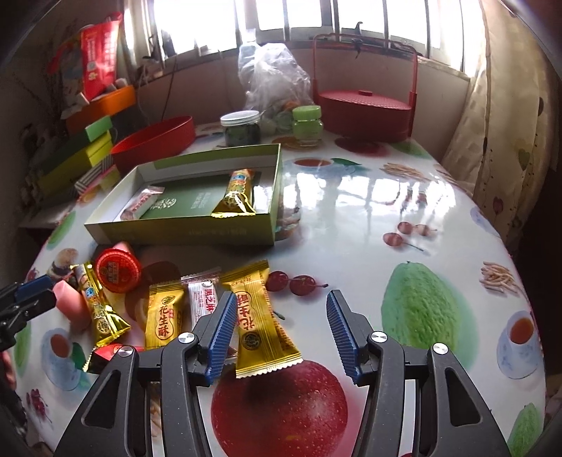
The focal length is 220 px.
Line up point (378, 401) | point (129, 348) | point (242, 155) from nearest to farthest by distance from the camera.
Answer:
point (378, 401), point (129, 348), point (242, 155)

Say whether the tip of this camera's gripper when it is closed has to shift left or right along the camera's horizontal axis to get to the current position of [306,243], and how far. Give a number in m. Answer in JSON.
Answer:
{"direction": "right", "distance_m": 0.022}

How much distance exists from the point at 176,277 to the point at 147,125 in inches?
28.38

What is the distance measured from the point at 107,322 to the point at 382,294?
22.3 cm

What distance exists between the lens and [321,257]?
7.06 inches

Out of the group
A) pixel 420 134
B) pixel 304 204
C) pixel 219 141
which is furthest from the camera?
pixel 420 134

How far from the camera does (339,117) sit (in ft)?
1.181

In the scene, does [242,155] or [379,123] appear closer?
[242,155]

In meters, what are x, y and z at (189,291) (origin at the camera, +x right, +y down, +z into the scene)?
(-0.066, 0.037, 0.144)

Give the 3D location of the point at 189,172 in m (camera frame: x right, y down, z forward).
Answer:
(-0.138, -0.102, 0.299)

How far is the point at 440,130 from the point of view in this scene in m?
0.482

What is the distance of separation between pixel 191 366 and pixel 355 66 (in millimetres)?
678

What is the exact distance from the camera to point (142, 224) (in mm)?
183

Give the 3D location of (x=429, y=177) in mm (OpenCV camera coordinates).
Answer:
(224, -94, 261)

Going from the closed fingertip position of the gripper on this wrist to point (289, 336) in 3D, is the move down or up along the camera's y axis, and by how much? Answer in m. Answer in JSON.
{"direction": "down", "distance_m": 0.029}

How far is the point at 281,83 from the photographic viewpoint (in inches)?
14.09

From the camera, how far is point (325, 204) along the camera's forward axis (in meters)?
0.230

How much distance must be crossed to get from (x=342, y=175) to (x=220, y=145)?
0.856 feet

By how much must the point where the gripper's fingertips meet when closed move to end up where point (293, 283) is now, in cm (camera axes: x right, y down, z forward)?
(0.9, -0.3, 3.5)

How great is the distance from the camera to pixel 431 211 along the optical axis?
0.682 feet

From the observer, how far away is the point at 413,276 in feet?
0.510

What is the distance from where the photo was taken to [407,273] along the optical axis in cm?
15.8

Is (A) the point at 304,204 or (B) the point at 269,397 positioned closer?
(B) the point at 269,397

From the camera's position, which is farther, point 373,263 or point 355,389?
point 373,263

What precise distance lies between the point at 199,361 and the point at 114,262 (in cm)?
14.2

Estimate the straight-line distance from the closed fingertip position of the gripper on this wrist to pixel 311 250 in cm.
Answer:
6.9
